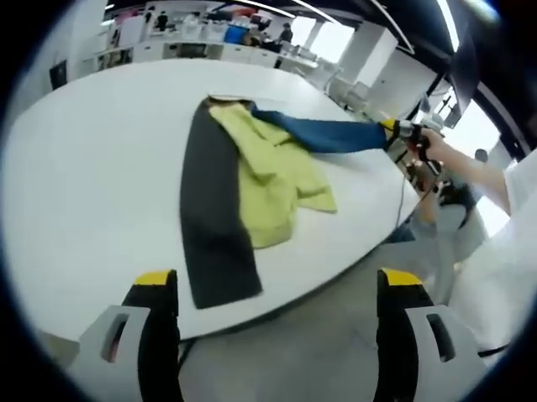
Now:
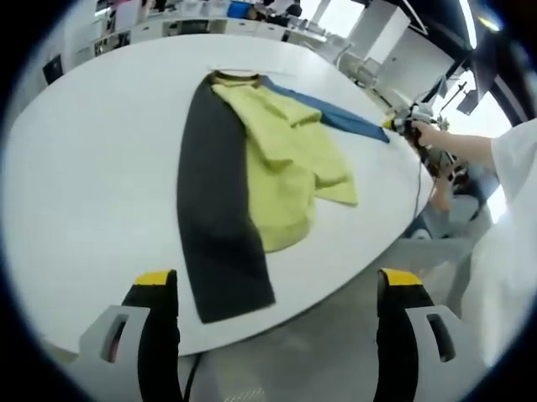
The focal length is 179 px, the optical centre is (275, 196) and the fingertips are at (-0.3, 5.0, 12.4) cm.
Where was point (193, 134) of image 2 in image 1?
[194, 152]
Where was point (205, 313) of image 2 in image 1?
[200, 300]
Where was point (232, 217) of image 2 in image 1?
[226, 219]
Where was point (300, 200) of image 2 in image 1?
[284, 206]
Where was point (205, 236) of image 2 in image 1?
[203, 233]
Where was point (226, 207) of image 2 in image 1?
[222, 211]
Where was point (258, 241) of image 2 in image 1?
[248, 239]
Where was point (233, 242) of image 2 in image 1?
[226, 239]
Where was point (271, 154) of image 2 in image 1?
[258, 169]
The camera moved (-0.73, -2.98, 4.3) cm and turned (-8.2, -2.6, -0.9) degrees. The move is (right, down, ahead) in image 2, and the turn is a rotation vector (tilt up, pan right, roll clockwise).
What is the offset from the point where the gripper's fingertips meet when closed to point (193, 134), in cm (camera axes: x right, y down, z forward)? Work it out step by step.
In image 1: (194, 152)
Lens distortion: too large to triangulate
Depth ~ 25.1 cm
Right of the camera ~ -13.1 cm
Down from the camera ~ -9.9 cm
Offset = (right, down, depth) - fingertips = (-13.1, -9.9, 25.1) - (-0.3, 5.0, 12.4) = (-12.8, -14.9, 12.7) cm
Between the fingers? no
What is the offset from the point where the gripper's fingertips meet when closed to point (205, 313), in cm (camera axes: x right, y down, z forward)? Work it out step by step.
In image 1: (200, 300)
Lens distortion: too large to triangulate
Depth ~ 15.1 cm
Right of the camera ~ -7.5 cm
Down from the camera ~ 12.6 cm
Offset = (right, down, depth) - fingertips = (-7.5, 12.6, 15.1) - (-0.3, 5.0, 12.4) = (-7.2, 7.6, 2.7) cm
Between the fingers? no
